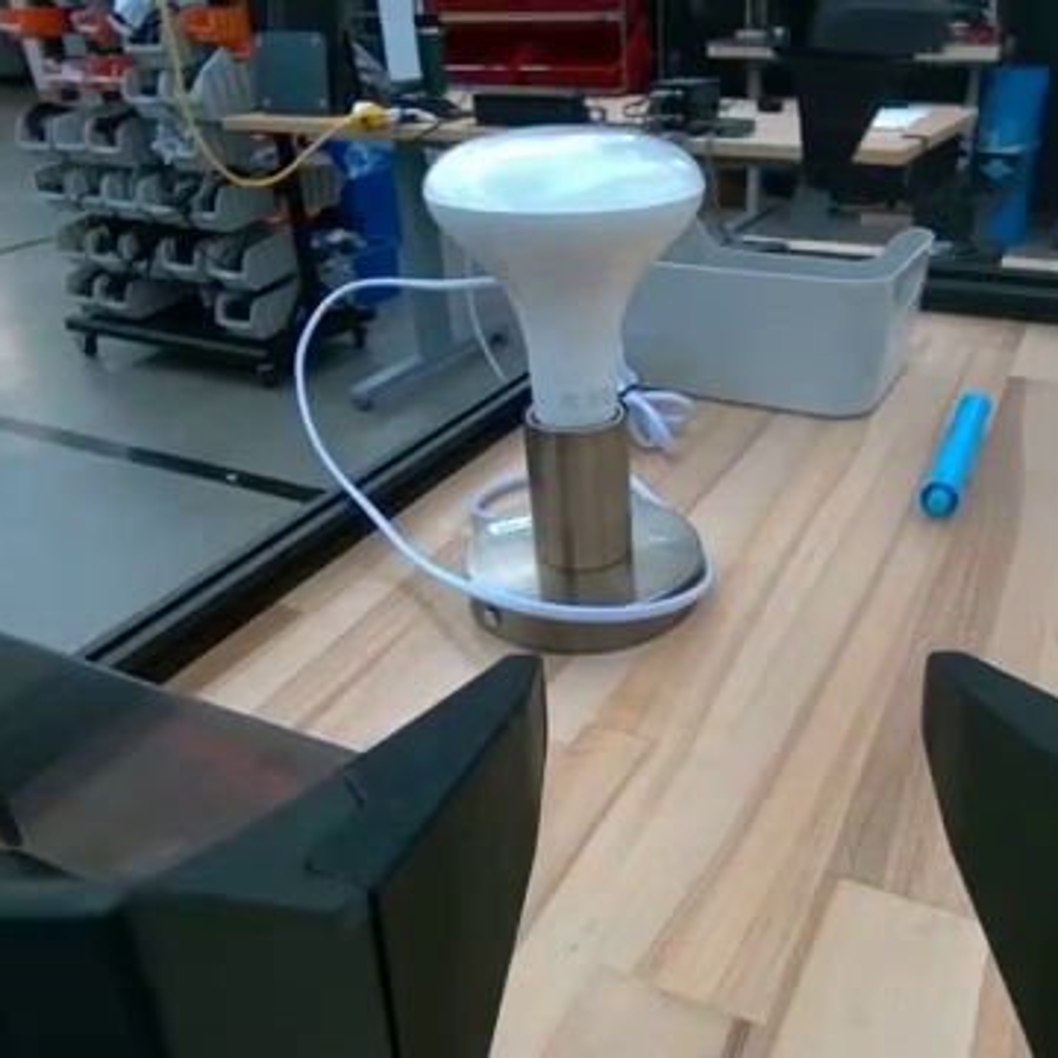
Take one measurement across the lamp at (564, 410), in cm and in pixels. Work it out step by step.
Real span ≈ 18.6 cm
Endpoints: (564, 127), (564, 650)
Span in the image = 650 - 127 = 523 px
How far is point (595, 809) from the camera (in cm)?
29.5
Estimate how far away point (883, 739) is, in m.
0.320
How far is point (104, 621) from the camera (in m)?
1.921
